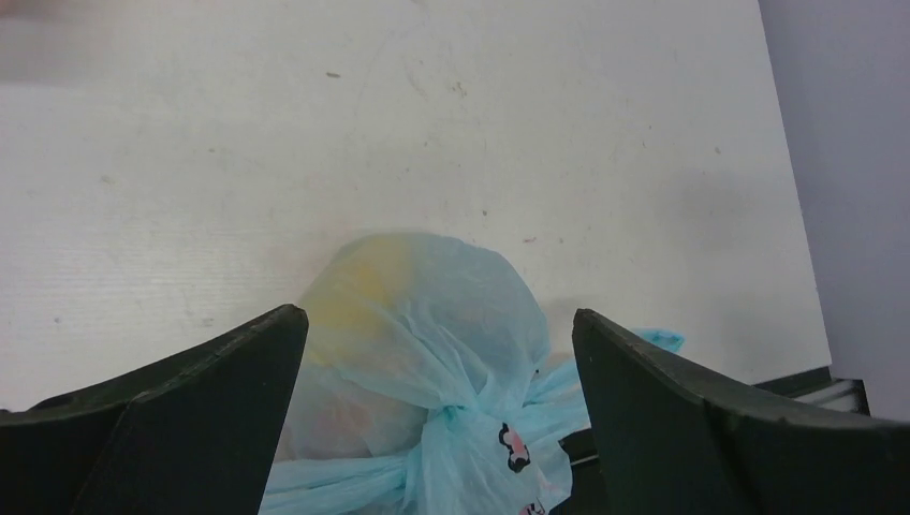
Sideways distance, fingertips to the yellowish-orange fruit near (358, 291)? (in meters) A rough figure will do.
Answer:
0.06 meters left
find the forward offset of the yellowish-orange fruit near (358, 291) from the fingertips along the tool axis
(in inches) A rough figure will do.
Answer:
about 4 inches
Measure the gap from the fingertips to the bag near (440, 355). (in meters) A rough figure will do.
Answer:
about 0.15 meters
